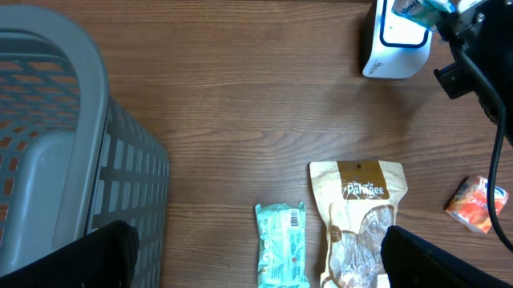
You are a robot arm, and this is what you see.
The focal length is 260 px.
1. Does the hand's line of travel pass the grey basket at <84, 163> at a distance of 4 cm or less? Yes or no?
No
2. how far do I still have to push forward to be even with the grey basket at <84, 163>
Roughly 4.2 cm
3. Measure the gap from the fingertips to the tan pouch at <361, 188>.
Roughly 33.5 cm
4. how far r the fingers from the teal packet at <280, 218>
Roughly 31.2 cm
